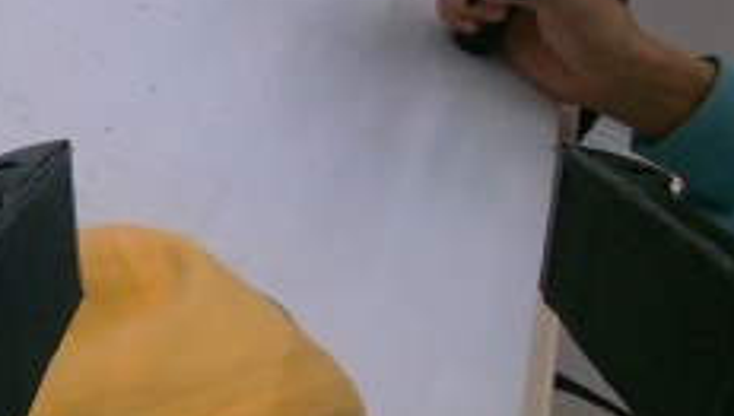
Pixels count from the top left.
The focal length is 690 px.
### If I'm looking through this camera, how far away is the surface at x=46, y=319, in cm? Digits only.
8.4

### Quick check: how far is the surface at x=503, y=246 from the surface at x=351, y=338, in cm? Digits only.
9.2

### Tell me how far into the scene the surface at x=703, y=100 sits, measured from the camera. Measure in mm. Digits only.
380

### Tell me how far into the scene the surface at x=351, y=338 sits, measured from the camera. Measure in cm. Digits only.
27.5

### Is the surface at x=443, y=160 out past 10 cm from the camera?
yes

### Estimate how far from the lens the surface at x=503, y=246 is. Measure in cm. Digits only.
32.9

